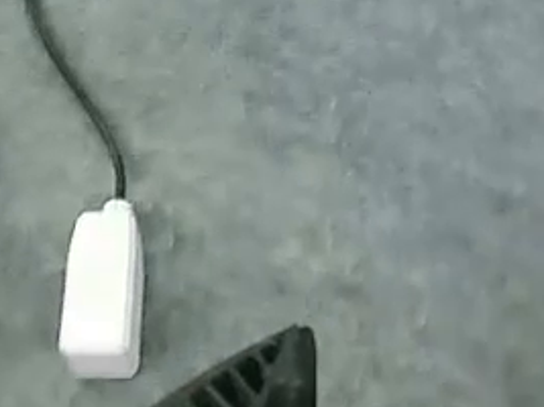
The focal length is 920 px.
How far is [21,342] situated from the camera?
0.32 meters

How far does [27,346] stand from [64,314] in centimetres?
3.0

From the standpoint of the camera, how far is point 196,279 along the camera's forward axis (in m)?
0.33

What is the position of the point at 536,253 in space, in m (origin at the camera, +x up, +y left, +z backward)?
(-0.020, -0.104, -0.352)

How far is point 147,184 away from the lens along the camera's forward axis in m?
0.35

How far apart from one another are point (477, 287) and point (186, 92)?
136mm

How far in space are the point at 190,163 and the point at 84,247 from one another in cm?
6.3

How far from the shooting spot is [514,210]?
35.9 centimetres

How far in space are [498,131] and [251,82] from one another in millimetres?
104

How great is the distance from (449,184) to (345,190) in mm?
43

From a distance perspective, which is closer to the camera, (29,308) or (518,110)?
(29,308)

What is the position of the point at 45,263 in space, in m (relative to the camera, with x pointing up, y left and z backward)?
(-0.021, 0.077, -0.330)

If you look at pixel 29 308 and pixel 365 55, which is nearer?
pixel 29 308

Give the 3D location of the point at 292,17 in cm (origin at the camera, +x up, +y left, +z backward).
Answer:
(7.9, -0.9, -38.8)

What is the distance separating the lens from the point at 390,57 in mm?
385

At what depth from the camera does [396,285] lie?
33.9cm

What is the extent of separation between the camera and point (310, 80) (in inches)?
14.77

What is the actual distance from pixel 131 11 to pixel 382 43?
0.10 m

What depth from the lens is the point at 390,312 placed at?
33.5 cm

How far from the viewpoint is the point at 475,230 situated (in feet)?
1.16
